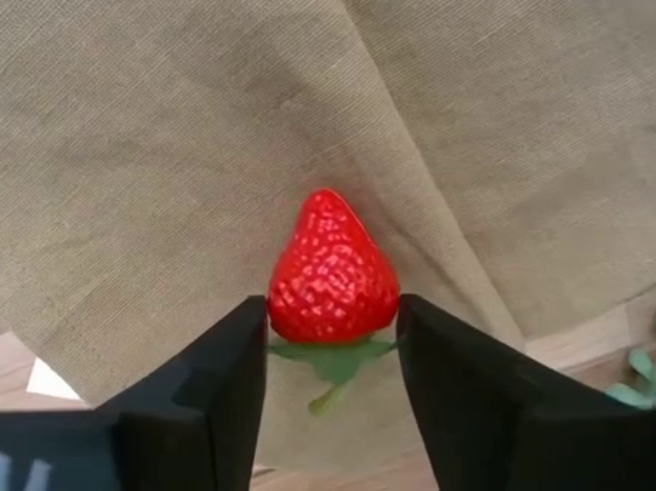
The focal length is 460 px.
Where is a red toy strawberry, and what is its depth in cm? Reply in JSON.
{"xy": [335, 293], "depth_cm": 9.8}
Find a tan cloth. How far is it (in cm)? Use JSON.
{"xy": [100, 122], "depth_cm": 9.7}
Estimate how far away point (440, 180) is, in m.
0.115
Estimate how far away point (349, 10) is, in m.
0.091
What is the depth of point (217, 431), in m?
0.062
